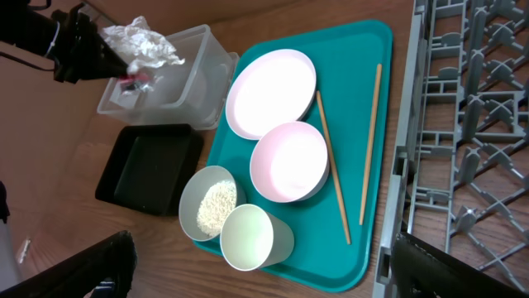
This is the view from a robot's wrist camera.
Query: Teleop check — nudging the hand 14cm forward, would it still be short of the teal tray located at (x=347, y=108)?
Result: yep
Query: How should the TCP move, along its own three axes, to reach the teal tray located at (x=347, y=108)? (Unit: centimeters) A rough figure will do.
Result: The hand-frame displacement from the fingertips to the teal tray located at (x=347, y=108) is 13cm to the right, 4cm down and 33cm forward.
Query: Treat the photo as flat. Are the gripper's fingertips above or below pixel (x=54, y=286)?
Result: In the photo, the gripper's fingertips are above pixel (x=54, y=286).
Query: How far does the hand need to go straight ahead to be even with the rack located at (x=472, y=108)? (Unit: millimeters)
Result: Counting only the direction the gripper points, the rack located at (x=472, y=108) is ahead of the jaw tips by 173mm.
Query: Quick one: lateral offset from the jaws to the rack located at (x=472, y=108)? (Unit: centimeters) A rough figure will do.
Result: The off-center distance of the rack located at (x=472, y=108) from the gripper centerline is 20cm to the right.
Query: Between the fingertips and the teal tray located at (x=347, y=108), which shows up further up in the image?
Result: The teal tray located at (x=347, y=108) is further up in the image.
